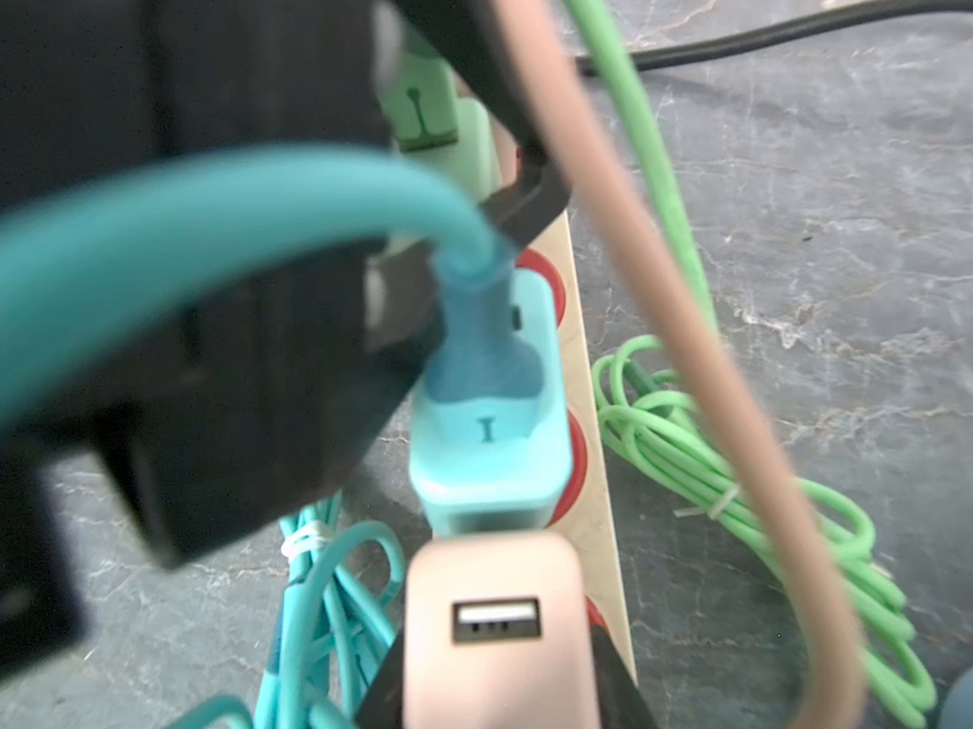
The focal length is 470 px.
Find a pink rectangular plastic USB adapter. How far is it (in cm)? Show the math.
Position in the image: (500, 669)
Endpoints: (404, 665), (593, 665)
Span in pixels = 593 - 404 = 189 px
True span ≈ 2.6 cm
Distance = focal length × true span / span in pixels = 470 × 2.6 / 189 = 6.5 cm
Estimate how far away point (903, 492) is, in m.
0.138
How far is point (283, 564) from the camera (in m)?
0.148
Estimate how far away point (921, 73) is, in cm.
19.4
